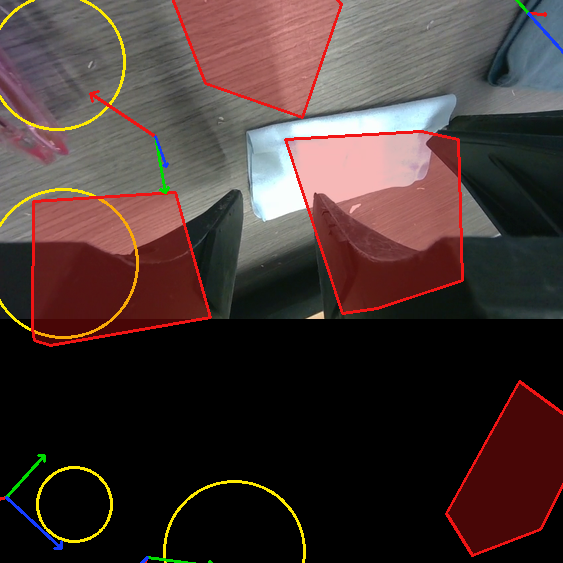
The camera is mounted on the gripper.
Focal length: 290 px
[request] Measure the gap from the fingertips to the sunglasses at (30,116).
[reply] 107 millimeters
